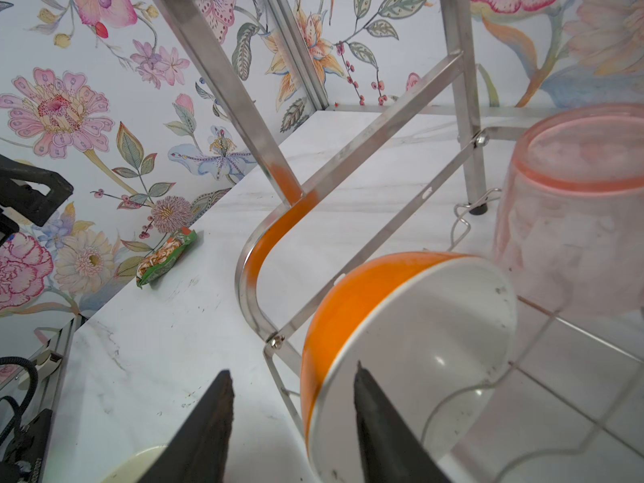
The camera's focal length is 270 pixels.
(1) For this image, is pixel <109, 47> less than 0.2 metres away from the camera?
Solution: nope
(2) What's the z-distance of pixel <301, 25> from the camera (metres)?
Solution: 0.570 metres
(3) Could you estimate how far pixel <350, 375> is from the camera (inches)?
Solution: 4.1 inches
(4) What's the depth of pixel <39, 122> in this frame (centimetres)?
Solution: 40.6 centimetres
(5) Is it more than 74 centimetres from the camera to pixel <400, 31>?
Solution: nope
